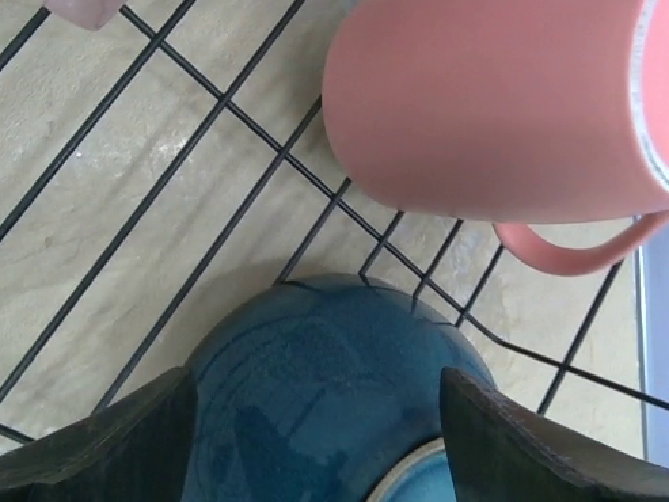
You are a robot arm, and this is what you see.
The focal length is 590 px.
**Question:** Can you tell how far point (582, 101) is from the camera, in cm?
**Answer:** 12.6 centimetres

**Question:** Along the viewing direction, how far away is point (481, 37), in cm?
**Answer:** 14.2 centimetres

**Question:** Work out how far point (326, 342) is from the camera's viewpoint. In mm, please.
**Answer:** 172 millimetres

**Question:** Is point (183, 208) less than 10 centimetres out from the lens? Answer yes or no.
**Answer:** no

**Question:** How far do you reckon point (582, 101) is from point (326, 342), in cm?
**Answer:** 9.3 centimetres

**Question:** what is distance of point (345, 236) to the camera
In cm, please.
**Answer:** 23.6 centimetres

